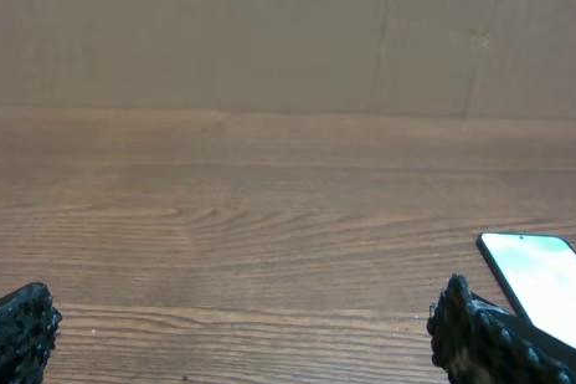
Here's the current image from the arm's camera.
As far as I can tell, the phone is 30.5 centimeters from the camera.
The phone is positioned to the gripper's right.
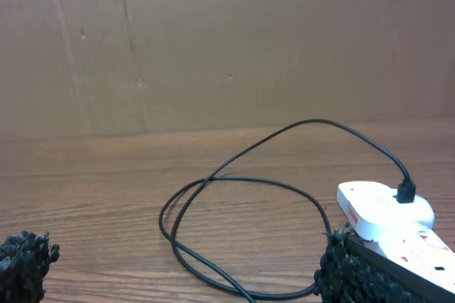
As far as I can tell, the white elongated power strip is 26.9 centimeters from the camera.
The white elongated power strip is positioned to the gripper's right.
